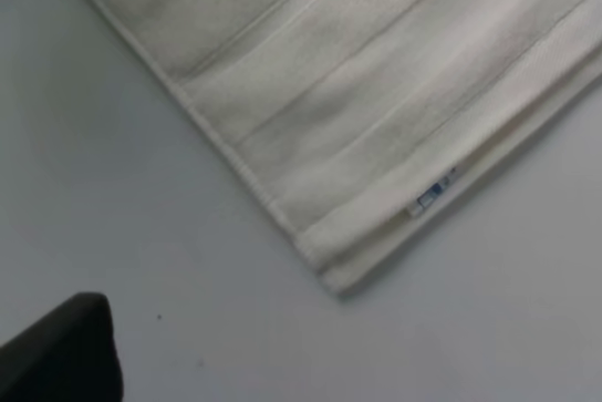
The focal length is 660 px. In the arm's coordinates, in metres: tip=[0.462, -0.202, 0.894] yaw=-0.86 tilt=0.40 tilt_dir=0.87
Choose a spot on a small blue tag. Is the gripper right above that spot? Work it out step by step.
Small blue tag: pixel (431, 196)
Spot straight below the gripper: (388, 215)
Gap right in the image ≈ 0.018 m
Gap up in the image ≈ 0.008 m
Image right, in the arm's axes = (cos(yaw), sin(yaw)) = (cos(-0.86), sin(-0.86)) = (0.652, -0.758)
Image up, in the arm's axes = (-sin(yaw), cos(yaw)) = (0.758, 0.652)
Move = gap right × image right + gap up × image up = 0.018 × (0.652, -0.758) + 0.008 × (0.758, 0.652) = (0.018, -0.008) m
New position = tip + move = (0.462, -0.202) + (0.018, -0.008) = (0.480, -0.210) m
Length of the move = √(0.018² + (-0.008)²) = 0.01970 m
Lined up (within 0.02 m)? 0.01970 < 0.02, so yes
